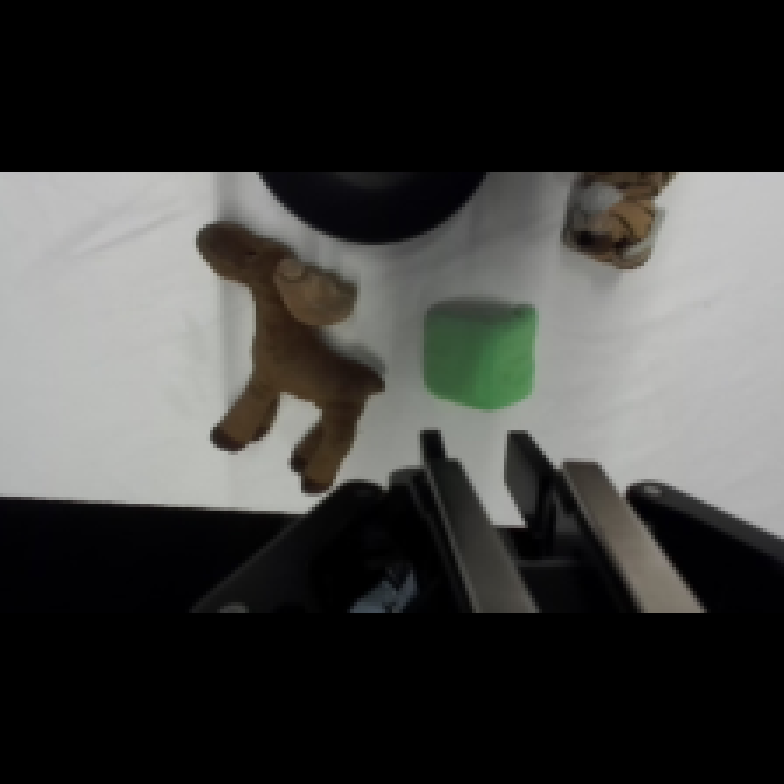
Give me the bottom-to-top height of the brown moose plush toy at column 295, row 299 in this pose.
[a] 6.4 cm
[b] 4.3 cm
a
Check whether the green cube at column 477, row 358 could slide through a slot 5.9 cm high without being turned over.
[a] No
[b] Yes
b
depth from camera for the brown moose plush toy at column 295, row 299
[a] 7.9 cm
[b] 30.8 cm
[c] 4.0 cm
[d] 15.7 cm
b
